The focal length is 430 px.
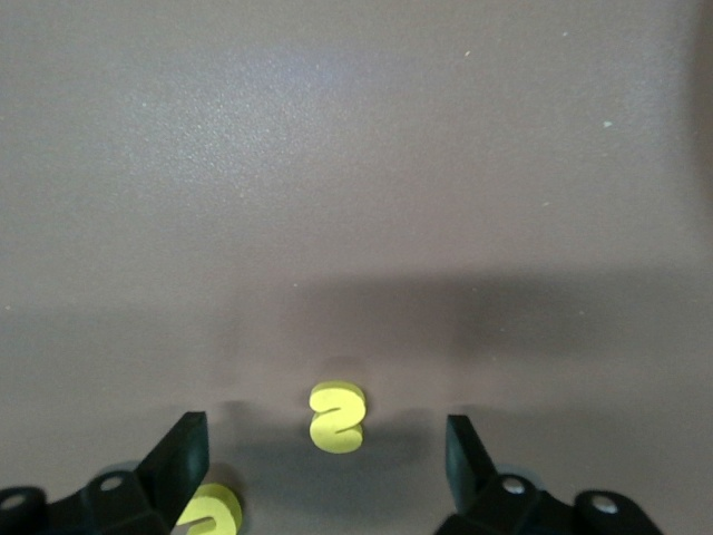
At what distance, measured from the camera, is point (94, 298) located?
16.1 cm

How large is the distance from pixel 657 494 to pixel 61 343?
0.232 metres

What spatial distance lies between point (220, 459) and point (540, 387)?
12.5cm

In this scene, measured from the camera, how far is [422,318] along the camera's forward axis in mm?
156

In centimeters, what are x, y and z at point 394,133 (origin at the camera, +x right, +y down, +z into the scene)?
(1.2, -4.7, 14.9)

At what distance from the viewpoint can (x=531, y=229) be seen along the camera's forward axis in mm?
151

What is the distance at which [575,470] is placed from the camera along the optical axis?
0.160 meters

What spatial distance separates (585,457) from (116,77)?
0.220m

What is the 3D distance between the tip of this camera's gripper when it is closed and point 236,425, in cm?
3.6

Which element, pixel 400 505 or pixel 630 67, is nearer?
pixel 630 67

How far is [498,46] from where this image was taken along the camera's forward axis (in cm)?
14.4

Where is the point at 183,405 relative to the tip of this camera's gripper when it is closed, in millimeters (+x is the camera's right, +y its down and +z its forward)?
(-56, -8, 0)

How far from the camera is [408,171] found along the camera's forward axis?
15.0 cm

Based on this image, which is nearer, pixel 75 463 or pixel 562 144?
pixel 562 144

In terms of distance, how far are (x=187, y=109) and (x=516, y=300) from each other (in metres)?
0.135

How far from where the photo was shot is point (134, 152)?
154 mm

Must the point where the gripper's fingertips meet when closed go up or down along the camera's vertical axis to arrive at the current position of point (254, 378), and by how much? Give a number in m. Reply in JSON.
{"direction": "up", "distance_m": 0.019}

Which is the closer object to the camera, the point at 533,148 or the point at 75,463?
the point at 533,148

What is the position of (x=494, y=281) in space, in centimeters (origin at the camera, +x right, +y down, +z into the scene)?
(4.8, 0.4, 15.3)

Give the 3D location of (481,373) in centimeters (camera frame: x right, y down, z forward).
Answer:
(4.5, 3.8, 15.7)

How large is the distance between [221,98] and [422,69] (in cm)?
7.1

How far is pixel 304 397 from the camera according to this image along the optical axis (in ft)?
0.530

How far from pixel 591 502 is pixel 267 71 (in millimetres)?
157

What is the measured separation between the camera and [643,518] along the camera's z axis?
0.094 meters

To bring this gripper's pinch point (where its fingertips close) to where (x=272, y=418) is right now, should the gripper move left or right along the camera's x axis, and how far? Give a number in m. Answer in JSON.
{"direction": "left", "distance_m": 0.022}
